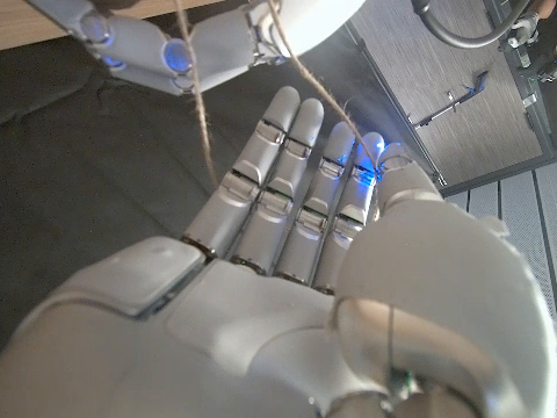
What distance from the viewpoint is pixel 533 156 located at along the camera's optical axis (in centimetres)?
159.5

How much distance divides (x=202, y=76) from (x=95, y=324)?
11.6 centimetres

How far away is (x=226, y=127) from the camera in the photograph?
54.2 cm

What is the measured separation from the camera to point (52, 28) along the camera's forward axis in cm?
41.6

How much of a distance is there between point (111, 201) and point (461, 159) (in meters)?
2.258

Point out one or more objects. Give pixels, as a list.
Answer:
- strand (203, 116)

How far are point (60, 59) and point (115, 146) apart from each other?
0.141 meters

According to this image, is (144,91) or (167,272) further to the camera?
(144,91)

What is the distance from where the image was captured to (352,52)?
35.80 inches

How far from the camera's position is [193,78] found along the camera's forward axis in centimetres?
13.5

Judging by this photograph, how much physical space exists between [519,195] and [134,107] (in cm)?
210.3

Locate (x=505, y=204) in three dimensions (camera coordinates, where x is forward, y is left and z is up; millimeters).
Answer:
(1562, -1503, 25)

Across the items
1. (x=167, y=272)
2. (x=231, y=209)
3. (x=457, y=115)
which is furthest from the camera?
(x=457, y=115)

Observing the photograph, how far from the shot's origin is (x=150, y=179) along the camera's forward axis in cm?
43.7

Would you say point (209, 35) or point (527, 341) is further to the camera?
point (209, 35)

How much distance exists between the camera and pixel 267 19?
0.131m

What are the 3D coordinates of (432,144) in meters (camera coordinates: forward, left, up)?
(1.974, -1.242, 0.478)

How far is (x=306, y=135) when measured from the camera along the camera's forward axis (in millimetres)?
122
